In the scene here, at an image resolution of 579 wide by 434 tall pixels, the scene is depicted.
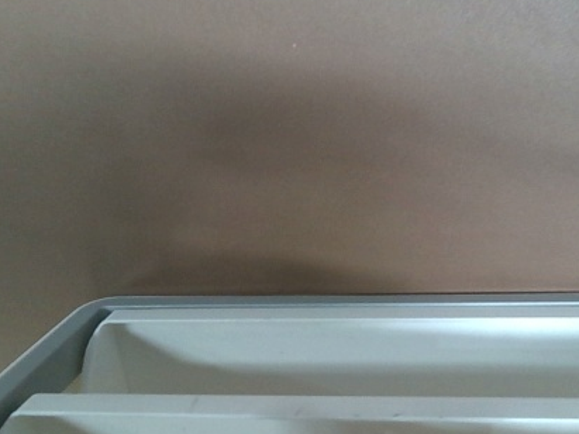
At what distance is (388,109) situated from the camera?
0.230 metres

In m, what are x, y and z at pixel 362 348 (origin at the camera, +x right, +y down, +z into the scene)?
(0.033, 0.060, 0.243)

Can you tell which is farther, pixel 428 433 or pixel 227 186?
pixel 227 186

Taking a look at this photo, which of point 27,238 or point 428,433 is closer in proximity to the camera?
point 428,433

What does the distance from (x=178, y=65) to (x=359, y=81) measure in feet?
0.253

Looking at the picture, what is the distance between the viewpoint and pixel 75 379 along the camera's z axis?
24.7cm

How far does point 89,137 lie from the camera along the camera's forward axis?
10.13 inches

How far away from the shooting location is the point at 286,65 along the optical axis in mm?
231

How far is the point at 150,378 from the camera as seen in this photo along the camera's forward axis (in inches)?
10.33

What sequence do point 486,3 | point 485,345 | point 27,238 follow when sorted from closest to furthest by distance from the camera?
point 486,3 → point 485,345 → point 27,238

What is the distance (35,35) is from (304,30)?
0.116 m

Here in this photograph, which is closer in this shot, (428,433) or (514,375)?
(428,433)

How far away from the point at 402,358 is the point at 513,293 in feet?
0.196

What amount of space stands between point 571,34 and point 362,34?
0.264ft

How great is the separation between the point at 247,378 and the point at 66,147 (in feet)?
0.445

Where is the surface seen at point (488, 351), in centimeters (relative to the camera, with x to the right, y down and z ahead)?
(8.8, 5.9, 23.1)

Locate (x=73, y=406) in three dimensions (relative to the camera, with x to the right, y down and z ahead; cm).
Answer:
(-7.8, 6.9, 19.8)

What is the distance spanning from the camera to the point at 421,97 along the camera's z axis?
8.88 inches

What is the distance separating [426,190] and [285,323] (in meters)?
0.086

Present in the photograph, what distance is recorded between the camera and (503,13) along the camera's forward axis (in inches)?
8.25

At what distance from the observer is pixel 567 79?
0.212 meters

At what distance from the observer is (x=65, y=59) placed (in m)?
0.247

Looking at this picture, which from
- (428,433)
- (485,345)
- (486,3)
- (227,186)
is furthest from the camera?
(227,186)
